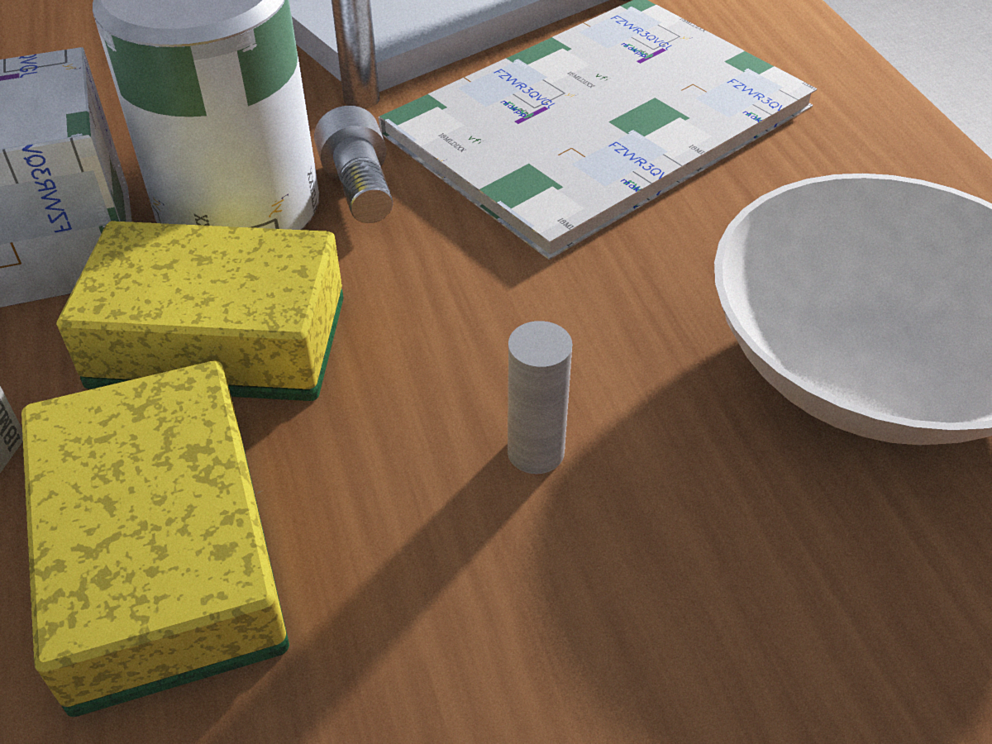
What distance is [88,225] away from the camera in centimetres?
43.0

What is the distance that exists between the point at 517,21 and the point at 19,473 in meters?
0.357

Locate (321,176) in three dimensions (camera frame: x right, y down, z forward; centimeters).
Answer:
(-8.3, -9.3, 50.7)

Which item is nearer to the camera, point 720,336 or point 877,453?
point 877,453

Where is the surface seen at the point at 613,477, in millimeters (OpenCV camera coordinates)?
(43, 38, 385)

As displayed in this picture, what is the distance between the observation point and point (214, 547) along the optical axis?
327 mm

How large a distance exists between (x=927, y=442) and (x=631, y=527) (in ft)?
0.342

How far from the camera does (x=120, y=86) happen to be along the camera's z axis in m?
0.414

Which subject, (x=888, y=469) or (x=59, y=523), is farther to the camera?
(x=888, y=469)

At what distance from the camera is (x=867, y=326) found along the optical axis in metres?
0.431

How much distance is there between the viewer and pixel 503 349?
0.429 m

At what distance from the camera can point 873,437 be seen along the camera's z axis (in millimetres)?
369

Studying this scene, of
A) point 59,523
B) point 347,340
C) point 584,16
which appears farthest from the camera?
point 584,16

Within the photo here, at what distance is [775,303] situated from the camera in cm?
43.2

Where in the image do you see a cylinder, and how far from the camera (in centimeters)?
(538, 395), 35.4 centimeters

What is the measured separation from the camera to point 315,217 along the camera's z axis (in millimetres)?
486

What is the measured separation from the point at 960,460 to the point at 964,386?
0.034m

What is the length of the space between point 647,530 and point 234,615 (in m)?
0.143
